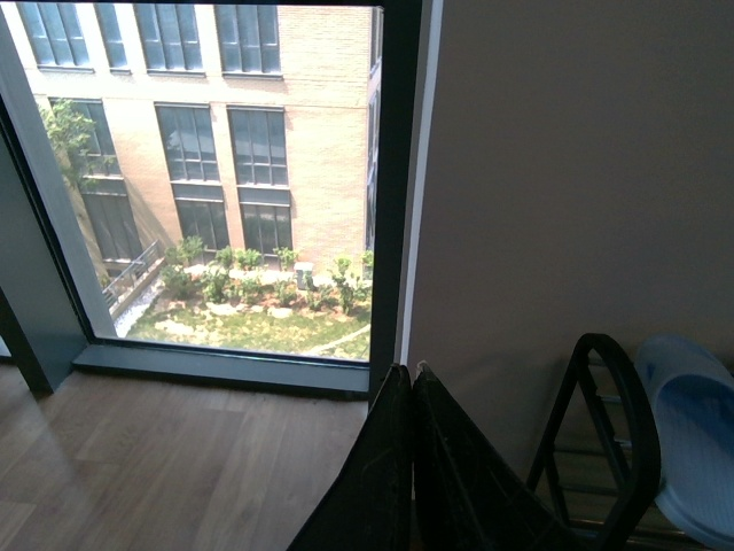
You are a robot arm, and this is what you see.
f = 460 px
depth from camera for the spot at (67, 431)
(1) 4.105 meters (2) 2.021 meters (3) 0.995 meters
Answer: 3
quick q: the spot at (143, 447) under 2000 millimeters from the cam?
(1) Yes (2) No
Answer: 1
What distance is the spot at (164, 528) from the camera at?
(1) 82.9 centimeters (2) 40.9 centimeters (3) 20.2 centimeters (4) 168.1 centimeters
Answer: 1
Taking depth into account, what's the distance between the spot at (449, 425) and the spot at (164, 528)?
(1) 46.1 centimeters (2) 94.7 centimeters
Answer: 2
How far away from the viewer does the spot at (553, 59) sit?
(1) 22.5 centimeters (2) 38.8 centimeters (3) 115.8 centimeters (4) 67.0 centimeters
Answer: 2
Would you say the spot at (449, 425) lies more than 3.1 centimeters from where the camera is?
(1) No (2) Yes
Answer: 2
